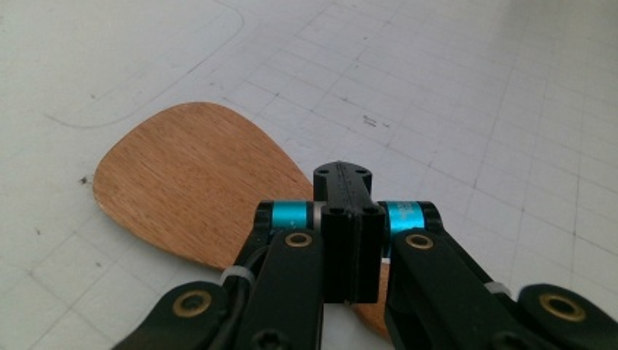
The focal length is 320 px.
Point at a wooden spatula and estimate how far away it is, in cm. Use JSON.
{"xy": [187, 174], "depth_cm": 14.3}
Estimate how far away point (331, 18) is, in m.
0.240
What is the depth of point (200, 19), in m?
0.227
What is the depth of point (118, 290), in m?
0.120
